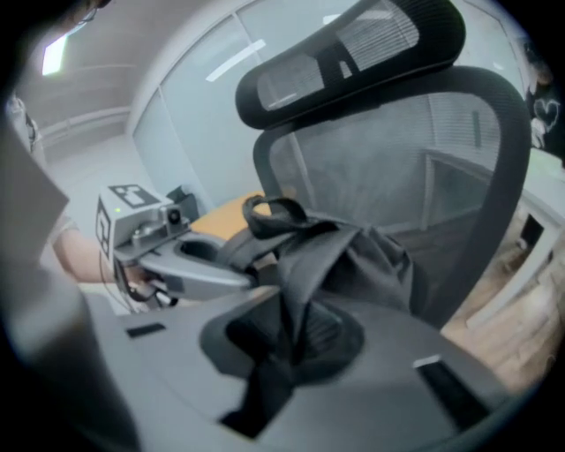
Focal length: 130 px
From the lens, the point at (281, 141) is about twenty-nine centimetres away.
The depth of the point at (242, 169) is one hundred six centimetres.
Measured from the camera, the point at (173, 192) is one hundred twenty-eight centimetres away.
